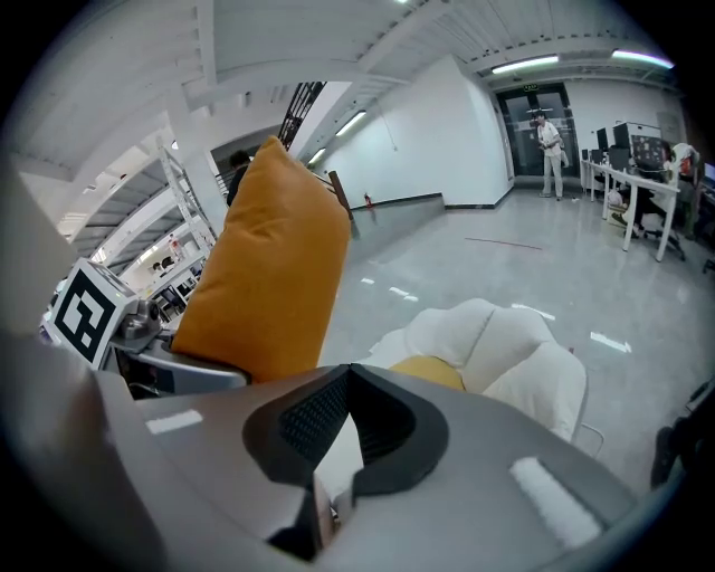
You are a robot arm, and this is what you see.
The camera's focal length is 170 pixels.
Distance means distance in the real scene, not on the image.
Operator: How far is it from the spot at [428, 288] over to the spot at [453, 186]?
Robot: Approx. 2.66 metres.
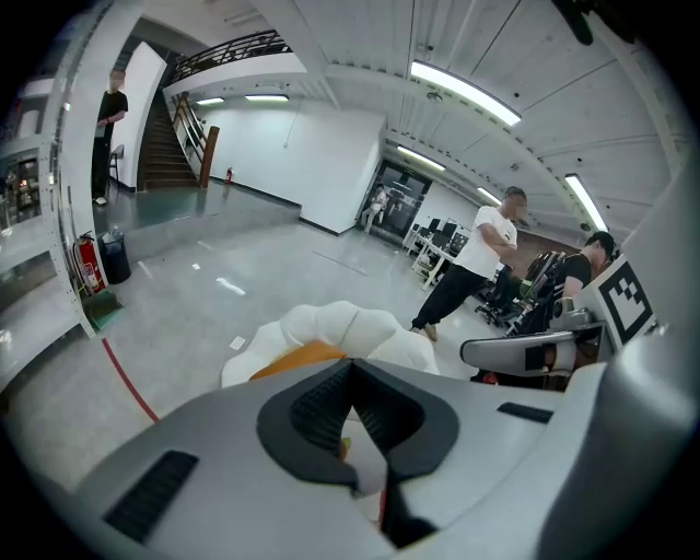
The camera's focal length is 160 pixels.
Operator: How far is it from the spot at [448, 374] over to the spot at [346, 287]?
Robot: Approx. 1.40 metres.
